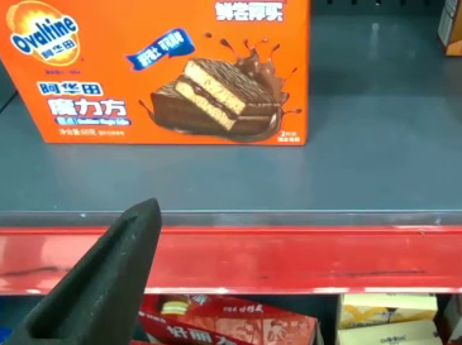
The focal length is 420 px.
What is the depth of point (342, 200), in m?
0.253
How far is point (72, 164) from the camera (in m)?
0.285
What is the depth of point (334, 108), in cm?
32.9
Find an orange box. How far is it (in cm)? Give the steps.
Location: (141, 71)
Endpoints: (9, 72), (308, 72)
Apparent span = 308 - 9 = 299 px
True span ≈ 19.3 cm
Distance = focal length · true span / apparent span = 420 · 19.3 / 299 = 27.1 cm
